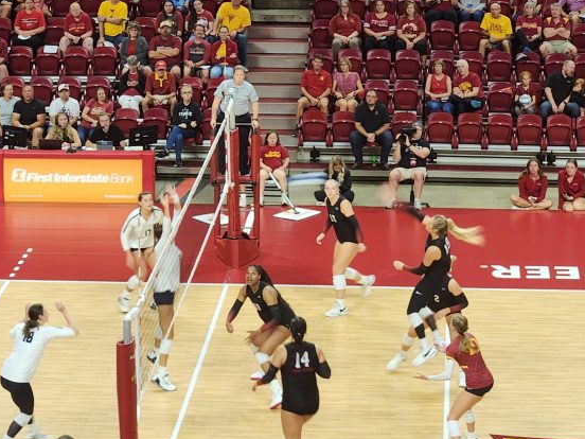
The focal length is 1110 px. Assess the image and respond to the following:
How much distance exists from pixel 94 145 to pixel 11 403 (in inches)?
359

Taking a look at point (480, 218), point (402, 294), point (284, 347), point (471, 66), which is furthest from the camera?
point (471, 66)

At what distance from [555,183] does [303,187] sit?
504 centimetres

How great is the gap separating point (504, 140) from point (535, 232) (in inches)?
151

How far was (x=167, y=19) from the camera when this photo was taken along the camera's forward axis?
24160 millimetres

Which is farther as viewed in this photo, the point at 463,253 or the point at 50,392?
the point at 463,253

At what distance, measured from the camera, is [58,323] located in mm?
15248

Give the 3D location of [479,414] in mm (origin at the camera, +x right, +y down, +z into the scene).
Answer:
(2181, 2268, 12888)

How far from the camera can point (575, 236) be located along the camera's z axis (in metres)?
18.7

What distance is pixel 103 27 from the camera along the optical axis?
24.5m

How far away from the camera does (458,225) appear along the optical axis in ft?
62.6

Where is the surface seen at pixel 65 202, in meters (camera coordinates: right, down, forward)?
(-4.23, -0.33, 20.57)

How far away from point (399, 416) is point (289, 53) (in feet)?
45.7

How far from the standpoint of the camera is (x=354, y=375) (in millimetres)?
13828

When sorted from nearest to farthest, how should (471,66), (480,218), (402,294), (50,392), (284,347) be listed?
1. (284,347)
2. (50,392)
3. (402,294)
4. (480,218)
5. (471,66)

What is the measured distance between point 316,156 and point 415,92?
2.53 m

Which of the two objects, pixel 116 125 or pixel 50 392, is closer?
pixel 50 392

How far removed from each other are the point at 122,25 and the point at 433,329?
1333 centimetres

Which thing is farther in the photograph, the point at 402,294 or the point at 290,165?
the point at 290,165

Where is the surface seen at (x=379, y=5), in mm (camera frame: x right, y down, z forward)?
(1886, -4607, 23875)

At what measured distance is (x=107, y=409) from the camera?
12970 mm

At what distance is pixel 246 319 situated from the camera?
50.9ft

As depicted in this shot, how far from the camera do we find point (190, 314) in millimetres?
15684
